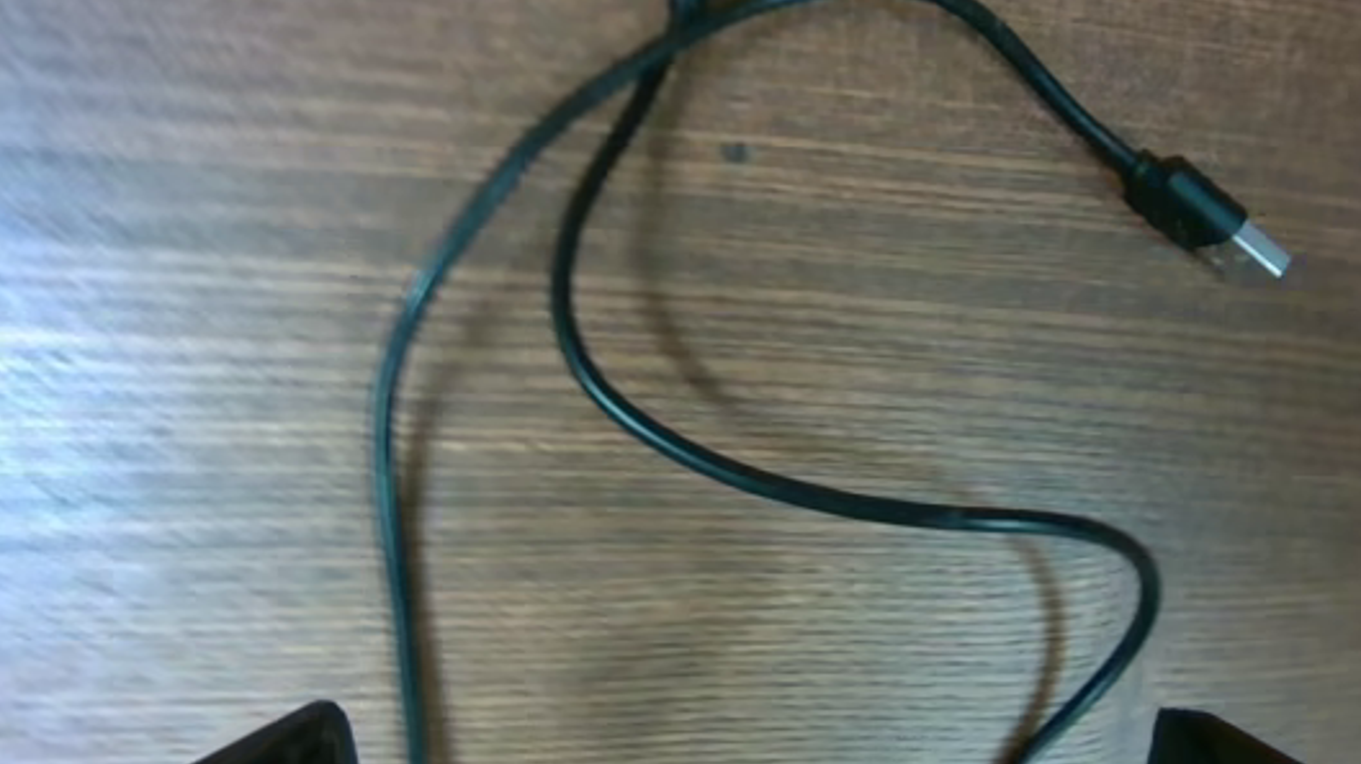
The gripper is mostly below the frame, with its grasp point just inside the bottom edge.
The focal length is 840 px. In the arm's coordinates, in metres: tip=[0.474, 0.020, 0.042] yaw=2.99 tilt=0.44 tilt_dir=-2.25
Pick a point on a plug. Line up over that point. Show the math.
Plug: pixel (1174, 196)
Going straight down, the gripper lands at: (695, 631)
Gap right in the picture ≈ 0.085 m
Gap up in the picture ≈ 0.077 m
Picture right, in the arm's axes = (cos(yaw), sin(yaw)) = (cos(2.99), sin(2.99)) = (-0.989, 0.151)
Picture up, in the arm's axes = (-sin(yaw), cos(yaw)) = (-0.151, -0.989)
Move = gap right * picture right + gap up * picture up = 0.085 * (-0.989, 0.151) + 0.077 * (-0.151, -0.989) = (-0.096, -0.063) m
Target = tip + move = (0.474, 0.020) + (-0.096, -0.063) = (0.378, -0.043) m
Distance to move = sqrt((-0.096)^2 + (-0.063)^2) = 0.115 m
Lined up to begin with (within 0.02 m)? 0.115 >= 0.02, so no
